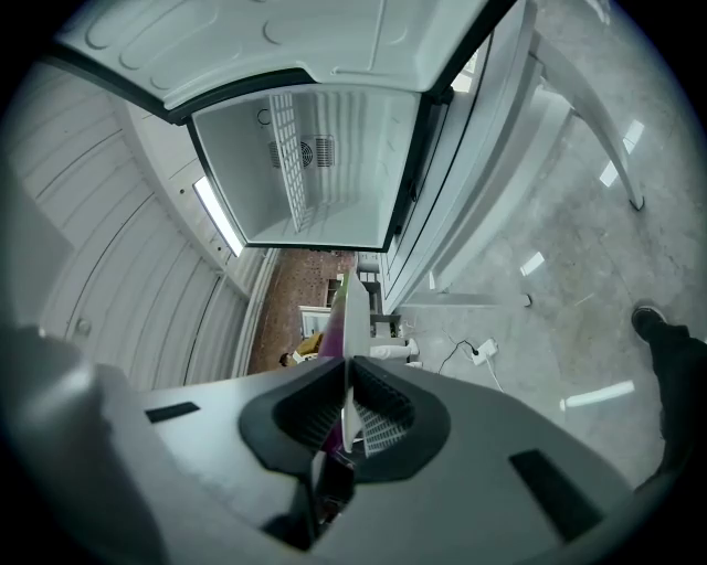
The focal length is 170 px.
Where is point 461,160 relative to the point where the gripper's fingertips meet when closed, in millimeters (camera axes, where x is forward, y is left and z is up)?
(86, -169, 230)

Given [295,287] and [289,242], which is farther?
[295,287]

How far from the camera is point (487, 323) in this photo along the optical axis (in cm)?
91.5

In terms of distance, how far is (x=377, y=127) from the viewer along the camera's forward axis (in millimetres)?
370

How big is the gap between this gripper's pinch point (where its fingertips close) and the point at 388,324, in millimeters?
2903

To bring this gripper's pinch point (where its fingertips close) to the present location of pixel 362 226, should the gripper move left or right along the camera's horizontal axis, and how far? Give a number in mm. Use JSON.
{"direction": "right", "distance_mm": 40}

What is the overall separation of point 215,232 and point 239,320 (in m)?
1.673

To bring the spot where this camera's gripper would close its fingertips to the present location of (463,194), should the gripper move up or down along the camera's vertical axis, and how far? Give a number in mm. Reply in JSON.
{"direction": "up", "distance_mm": 180}

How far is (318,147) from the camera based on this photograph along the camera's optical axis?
0.423 meters

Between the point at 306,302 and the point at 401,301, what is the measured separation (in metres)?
2.939

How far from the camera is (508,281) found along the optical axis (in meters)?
0.777

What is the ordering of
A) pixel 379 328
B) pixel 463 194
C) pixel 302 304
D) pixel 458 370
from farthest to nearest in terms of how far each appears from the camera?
pixel 302 304
pixel 379 328
pixel 458 370
pixel 463 194

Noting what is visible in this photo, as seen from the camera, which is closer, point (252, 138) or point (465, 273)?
point (252, 138)

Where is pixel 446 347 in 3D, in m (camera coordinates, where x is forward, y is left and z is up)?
(1.347, -0.861, -0.628)

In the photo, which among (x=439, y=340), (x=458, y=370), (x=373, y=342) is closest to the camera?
(x=458, y=370)

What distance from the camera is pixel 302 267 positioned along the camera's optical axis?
12.131 ft

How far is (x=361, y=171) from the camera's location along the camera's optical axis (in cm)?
48.9

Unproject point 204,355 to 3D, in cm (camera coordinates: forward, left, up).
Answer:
(184.7, 216.8, -114.0)

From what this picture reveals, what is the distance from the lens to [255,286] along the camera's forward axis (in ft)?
9.466

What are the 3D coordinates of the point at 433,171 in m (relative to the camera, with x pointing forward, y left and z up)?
(0.270, -0.155, 0.205)

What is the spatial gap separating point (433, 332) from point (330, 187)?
1.666 metres

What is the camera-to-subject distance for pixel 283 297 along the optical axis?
327.8 cm

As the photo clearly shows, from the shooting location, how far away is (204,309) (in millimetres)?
1948

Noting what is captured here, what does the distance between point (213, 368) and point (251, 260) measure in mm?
2130

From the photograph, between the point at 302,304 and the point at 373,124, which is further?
the point at 302,304

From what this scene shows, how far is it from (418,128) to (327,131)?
29.1cm

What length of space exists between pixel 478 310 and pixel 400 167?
1.167 metres
